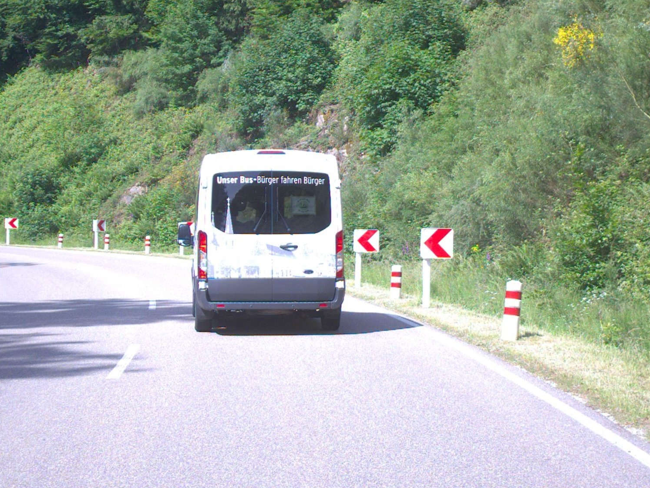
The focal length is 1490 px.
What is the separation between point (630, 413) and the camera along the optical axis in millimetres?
11937

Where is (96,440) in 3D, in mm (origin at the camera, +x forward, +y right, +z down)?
(10460, -1601, 1367)

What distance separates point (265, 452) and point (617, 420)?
2951 mm

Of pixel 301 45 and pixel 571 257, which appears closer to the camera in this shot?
pixel 571 257

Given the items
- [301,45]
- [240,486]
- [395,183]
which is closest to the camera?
[240,486]

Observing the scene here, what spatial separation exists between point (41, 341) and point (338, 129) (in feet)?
160

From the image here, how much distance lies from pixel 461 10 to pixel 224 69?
790 inches

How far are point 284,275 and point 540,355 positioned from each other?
12.9 feet

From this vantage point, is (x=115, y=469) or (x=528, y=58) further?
(x=528, y=58)

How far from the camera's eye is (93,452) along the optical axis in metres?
9.83

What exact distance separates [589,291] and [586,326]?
279 cm

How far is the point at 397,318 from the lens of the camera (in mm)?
23358

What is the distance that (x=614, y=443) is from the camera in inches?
411

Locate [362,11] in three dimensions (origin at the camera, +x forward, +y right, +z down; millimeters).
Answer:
(74131, 1868, -11462)

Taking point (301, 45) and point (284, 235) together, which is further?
point (301, 45)

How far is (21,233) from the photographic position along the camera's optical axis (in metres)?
76.2

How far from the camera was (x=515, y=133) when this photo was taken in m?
37.2

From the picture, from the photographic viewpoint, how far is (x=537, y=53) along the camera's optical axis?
155ft

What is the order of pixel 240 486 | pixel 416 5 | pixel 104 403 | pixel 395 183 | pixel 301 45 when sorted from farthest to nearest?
1. pixel 301 45
2. pixel 416 5
3. pixel 395 183
4. pixel 104 403
5. pixel 240 486

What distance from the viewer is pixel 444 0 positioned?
63.1 metres

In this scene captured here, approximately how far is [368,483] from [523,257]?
21.4 metres

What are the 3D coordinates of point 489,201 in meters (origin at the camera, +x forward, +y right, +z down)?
(35.20, 3.88, -1.00)

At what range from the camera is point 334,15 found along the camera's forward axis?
70.4 meters
